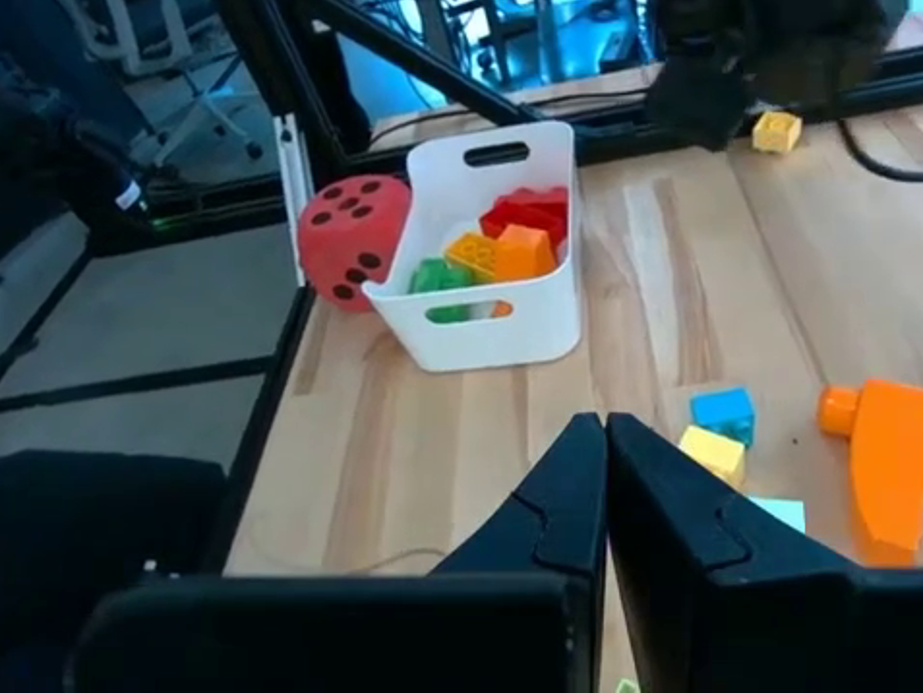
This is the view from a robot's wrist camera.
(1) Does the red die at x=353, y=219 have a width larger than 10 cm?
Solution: No
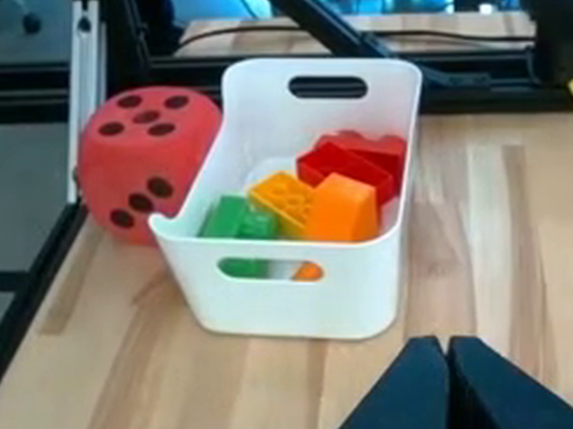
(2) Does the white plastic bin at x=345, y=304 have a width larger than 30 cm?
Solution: No
